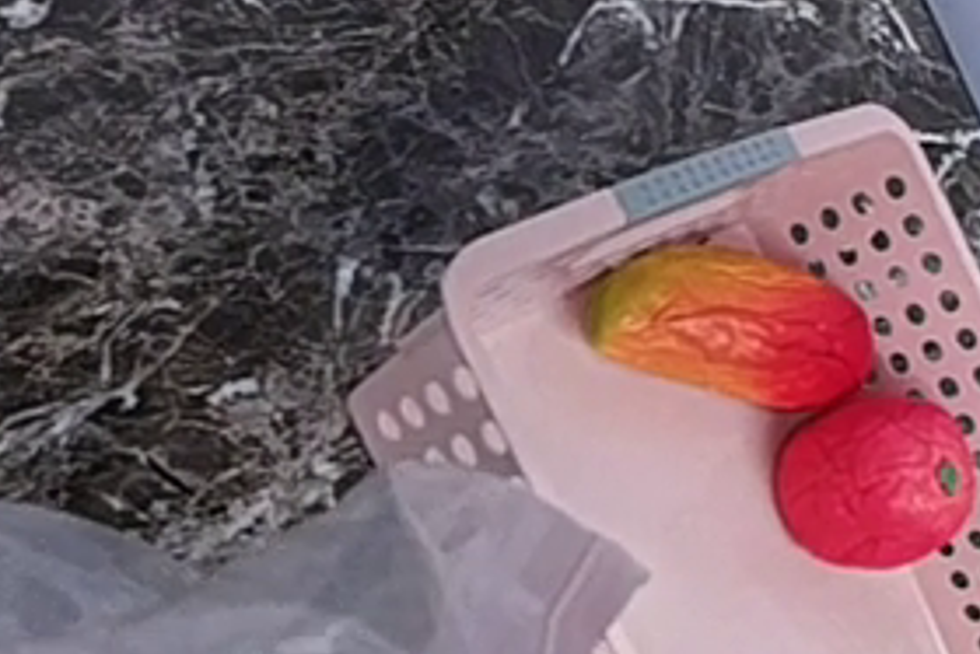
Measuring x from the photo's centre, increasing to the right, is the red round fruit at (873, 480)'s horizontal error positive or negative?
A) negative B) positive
B) positive
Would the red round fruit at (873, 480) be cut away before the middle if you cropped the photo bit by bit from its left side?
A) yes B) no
B) no
